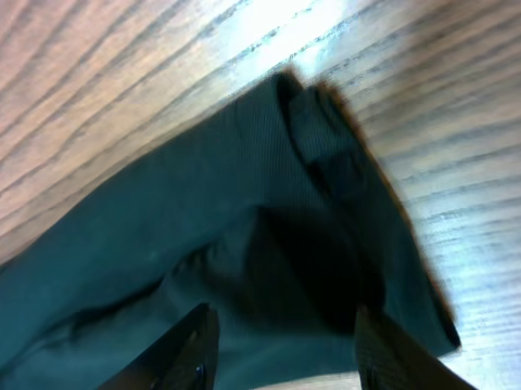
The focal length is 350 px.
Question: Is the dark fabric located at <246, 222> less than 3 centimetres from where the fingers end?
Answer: no

